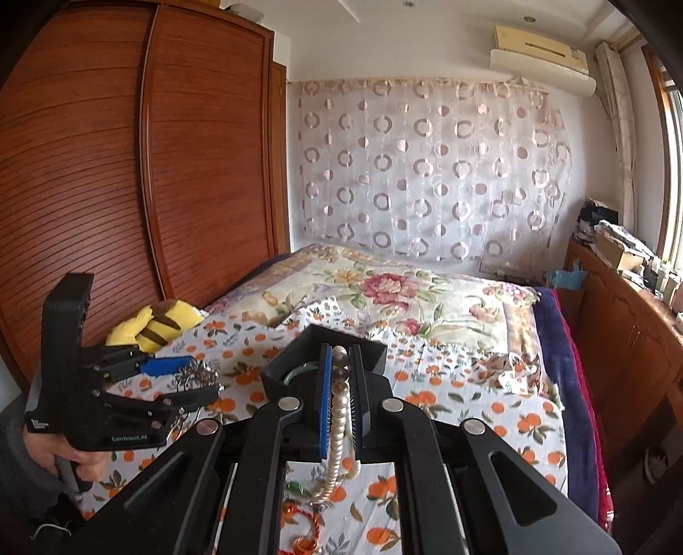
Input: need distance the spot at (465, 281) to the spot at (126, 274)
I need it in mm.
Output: Estimated: 1494 mm.
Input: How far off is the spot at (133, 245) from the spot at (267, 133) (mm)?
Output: Close to 886 mm.
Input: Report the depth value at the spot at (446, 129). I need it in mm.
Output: Around 1589 mm.
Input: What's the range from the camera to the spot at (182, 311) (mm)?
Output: Somewhere near 647 mm.
